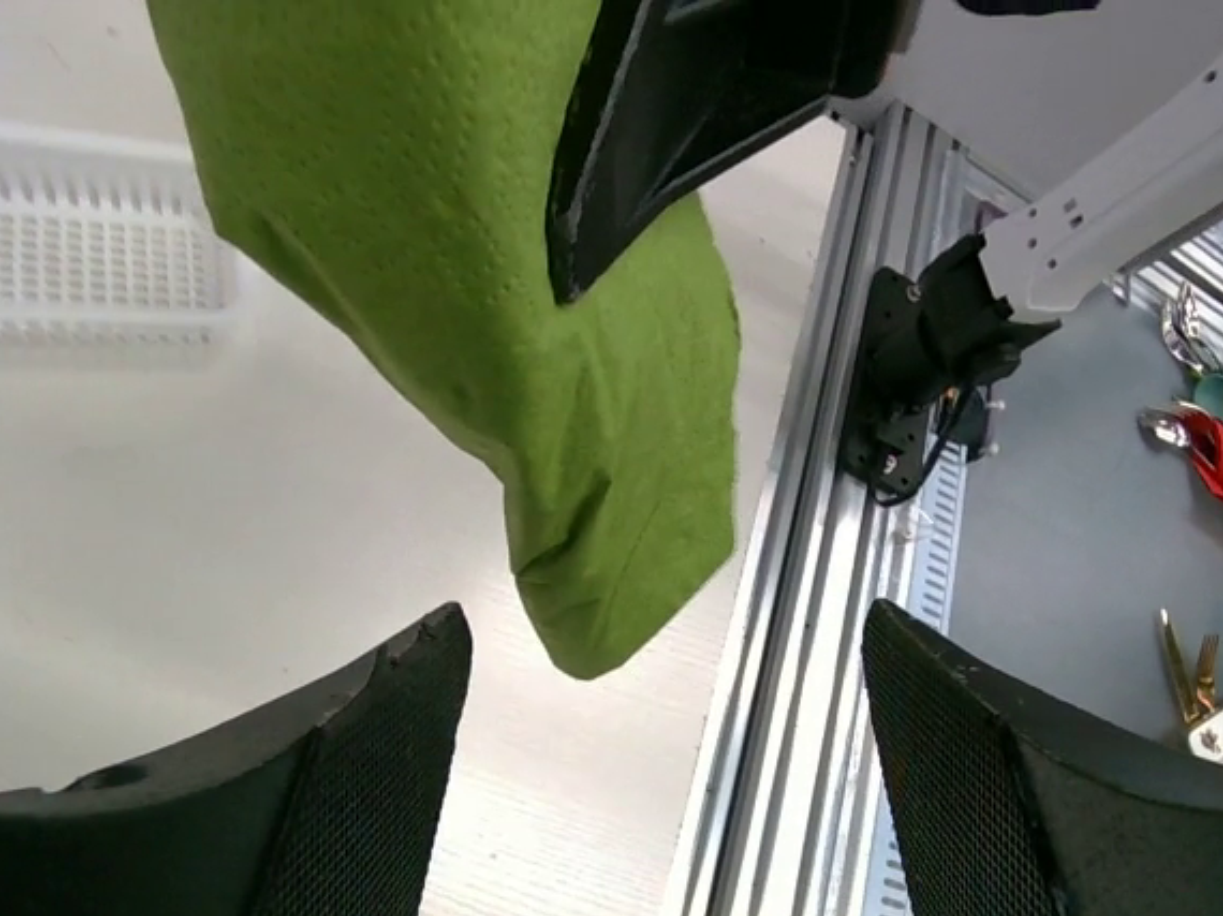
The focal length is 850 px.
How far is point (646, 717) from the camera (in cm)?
49.6
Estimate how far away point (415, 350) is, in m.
0.097
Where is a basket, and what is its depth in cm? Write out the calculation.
Location: (99, 247)
Opposite edges: (109, 138), (109, 344)
Apparent size = 344 − 138 = 206 px
Actual size ≈ 10.8 cm
Depth = focal length × actual size / apparent size = 850 × 10.8 / 206 = 44.6 cm
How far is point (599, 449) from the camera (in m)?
0.118
